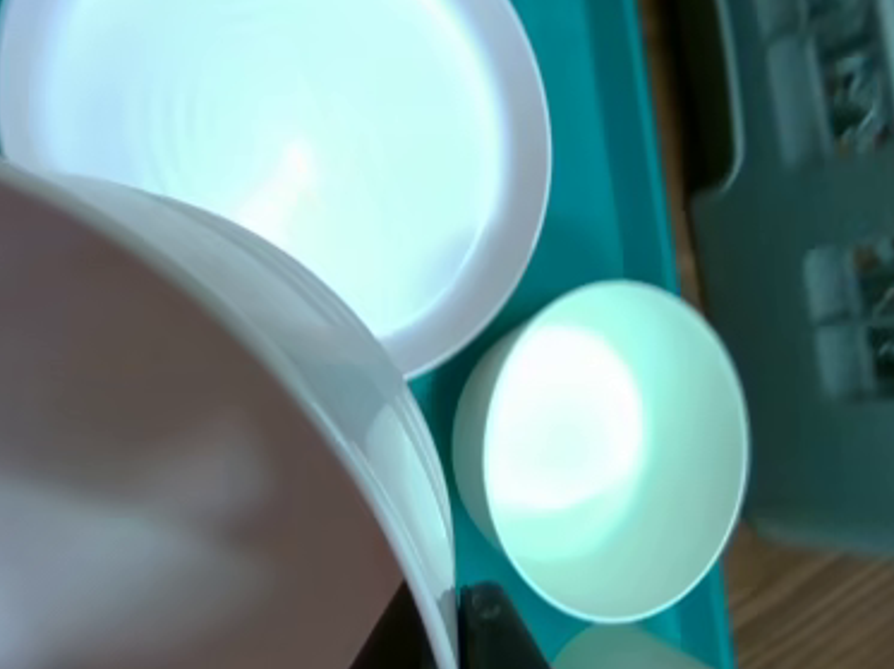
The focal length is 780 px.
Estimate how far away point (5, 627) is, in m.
0.122
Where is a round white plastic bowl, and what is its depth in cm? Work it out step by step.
Location: (602, 420)
Edges: (501, 548), (725, 350)
Span in the image = sqrt((725 - 501)^2 + (548 - 350)^2) = 299 px
Real span: about 12.1 cm
Depth = focal length * real span / span in the image = 780 * 12.1 / 299 = 31.6 cm
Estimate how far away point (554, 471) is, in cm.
32.0
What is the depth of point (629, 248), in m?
0.344
